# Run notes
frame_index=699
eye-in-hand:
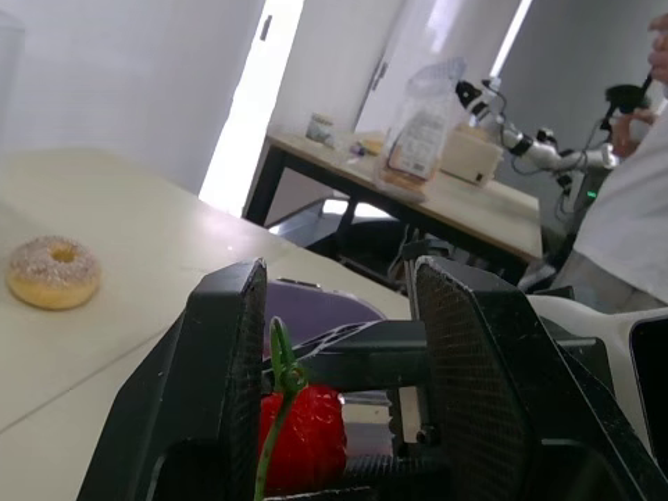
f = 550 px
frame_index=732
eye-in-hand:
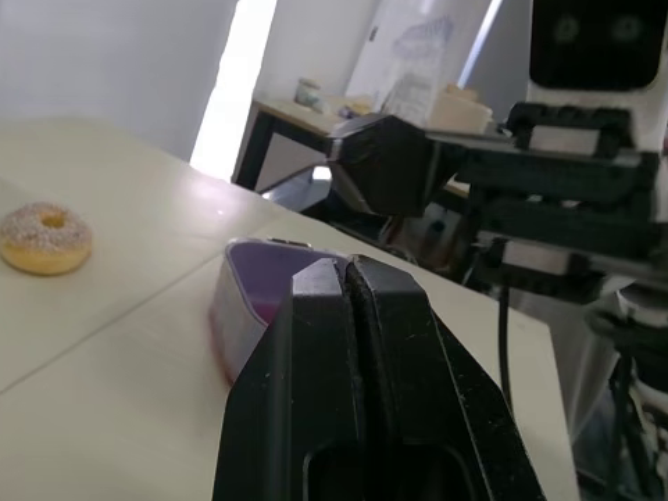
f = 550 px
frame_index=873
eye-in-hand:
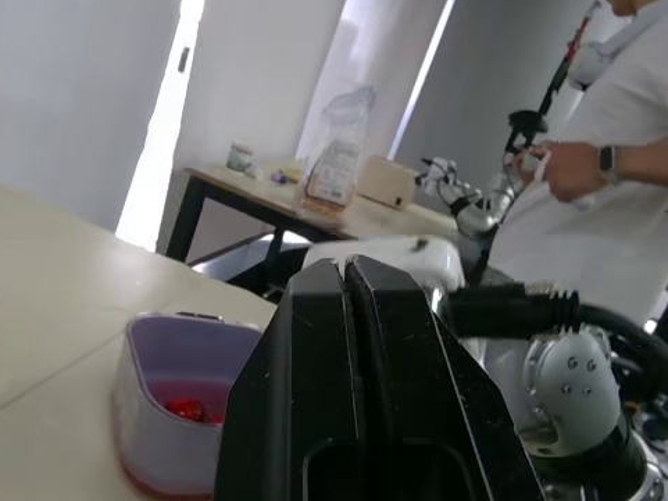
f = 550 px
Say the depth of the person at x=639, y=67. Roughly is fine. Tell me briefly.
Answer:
93 centimetres.
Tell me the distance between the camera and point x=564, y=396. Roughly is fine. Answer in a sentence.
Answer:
That's 27 centimetres.
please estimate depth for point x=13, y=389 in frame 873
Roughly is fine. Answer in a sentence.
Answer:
Point x=13, y=389 in frame 873 sits about 41 centimetres away.
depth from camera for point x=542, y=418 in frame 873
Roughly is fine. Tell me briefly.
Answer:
Estimated at 27 centimetres.
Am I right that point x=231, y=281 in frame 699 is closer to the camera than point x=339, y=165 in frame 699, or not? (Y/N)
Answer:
Y
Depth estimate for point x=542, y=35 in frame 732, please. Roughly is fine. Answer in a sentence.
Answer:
I'd say 17 centimetres.
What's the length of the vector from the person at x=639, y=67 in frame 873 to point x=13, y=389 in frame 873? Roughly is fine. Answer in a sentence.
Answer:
It's about 101 centimetres.
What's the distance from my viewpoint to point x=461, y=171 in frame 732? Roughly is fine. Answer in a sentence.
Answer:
The camera is 17 centimetres from point x=461, y=171 in frame 732.
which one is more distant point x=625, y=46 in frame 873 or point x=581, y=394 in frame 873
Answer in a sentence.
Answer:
Point x=625, y=46 in frame 873, it's more distant.
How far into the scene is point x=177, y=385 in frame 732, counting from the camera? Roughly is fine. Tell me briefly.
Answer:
Maybe 39 centimetres.
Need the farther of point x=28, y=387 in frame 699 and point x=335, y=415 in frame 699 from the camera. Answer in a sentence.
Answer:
The farther one is point x=28, y=387 in frame 699.
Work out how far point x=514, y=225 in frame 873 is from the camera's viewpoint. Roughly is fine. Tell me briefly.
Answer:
102 centimetres or so.
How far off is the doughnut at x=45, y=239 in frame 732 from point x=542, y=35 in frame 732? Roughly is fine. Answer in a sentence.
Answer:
The distance is about 41 centimetres.
